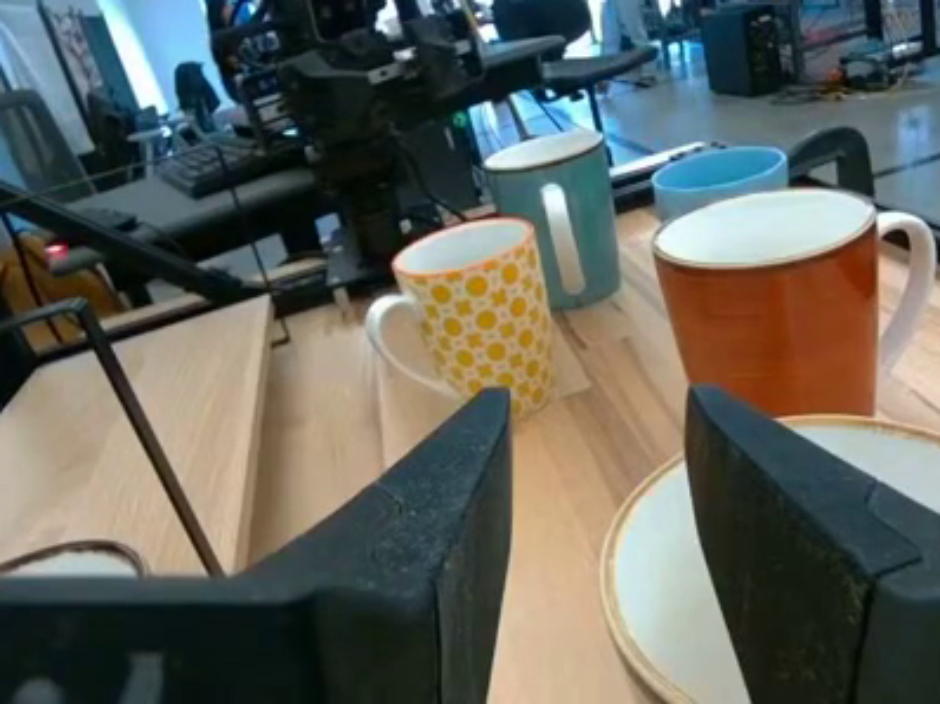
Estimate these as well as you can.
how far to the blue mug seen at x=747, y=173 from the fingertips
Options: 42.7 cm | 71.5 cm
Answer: 42.7 cm
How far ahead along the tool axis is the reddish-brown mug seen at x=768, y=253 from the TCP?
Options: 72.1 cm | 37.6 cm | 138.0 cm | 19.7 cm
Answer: 19.7 cm
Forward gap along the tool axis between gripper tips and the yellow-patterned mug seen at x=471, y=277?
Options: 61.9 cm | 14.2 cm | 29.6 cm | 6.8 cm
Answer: 29.6 cm
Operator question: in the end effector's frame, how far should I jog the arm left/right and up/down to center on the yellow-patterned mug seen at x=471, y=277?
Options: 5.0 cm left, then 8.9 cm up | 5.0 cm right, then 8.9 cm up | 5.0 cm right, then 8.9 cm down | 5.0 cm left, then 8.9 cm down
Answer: 5.0 cm left, then 8.9 cm down
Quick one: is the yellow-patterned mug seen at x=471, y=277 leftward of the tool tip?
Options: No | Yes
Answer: Yes
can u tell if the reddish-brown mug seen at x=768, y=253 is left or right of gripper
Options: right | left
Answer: right
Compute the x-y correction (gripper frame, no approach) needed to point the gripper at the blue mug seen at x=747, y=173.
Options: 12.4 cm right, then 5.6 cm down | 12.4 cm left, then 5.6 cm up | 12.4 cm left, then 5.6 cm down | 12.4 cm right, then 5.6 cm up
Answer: 12.4 cm right, then 5.6 cm down
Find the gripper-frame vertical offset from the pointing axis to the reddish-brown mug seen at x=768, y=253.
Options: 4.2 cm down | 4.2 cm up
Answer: 4.2 cm down
